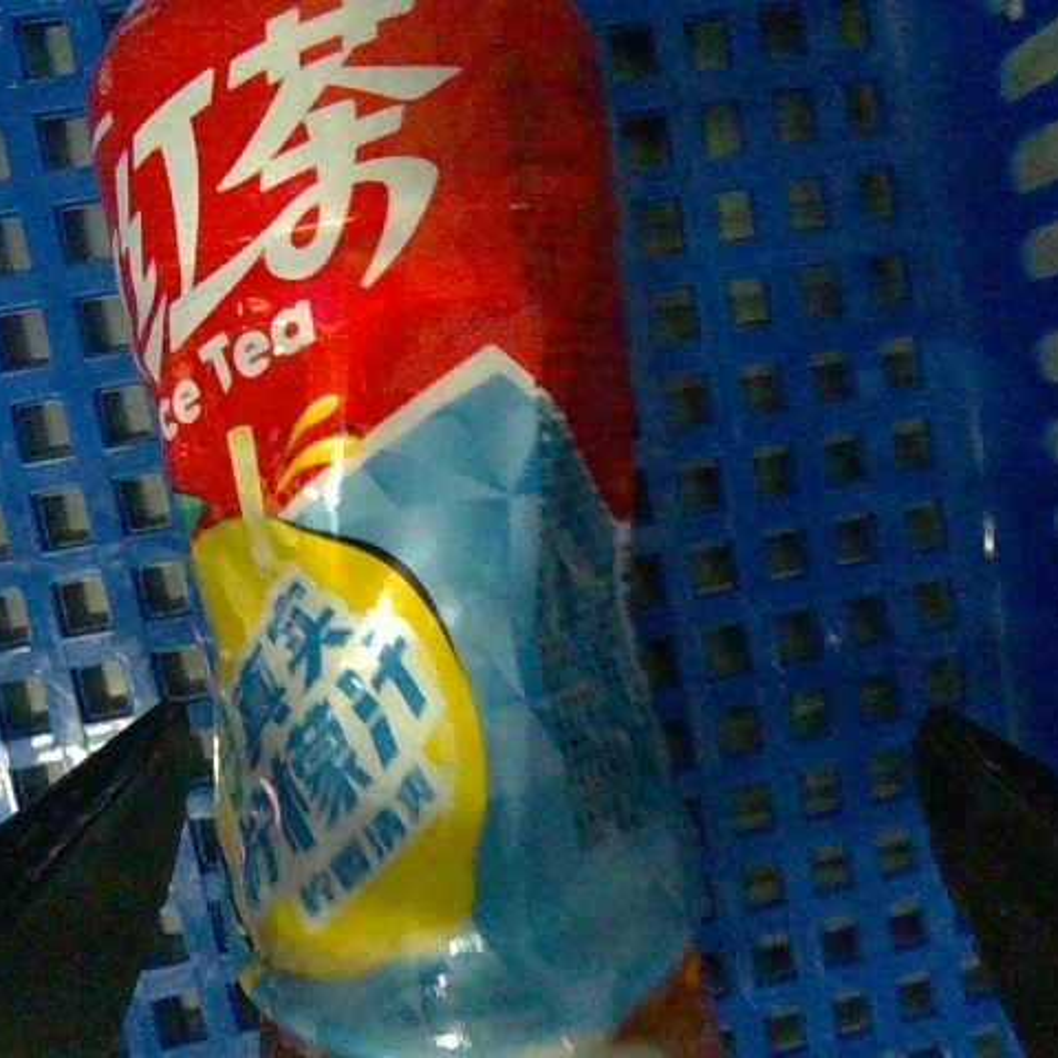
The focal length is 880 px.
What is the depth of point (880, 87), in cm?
14.8
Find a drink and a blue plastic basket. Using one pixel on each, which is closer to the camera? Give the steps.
Drink: pixel (362, 197), depth ≈ 8.4 cm
Blue plastic basket: pixel (895, 519), depth ≈ 15.4 cm
Depths: 8.4 < 15.4
Closer: drink
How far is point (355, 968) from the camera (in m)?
0.091
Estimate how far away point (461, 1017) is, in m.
0.089
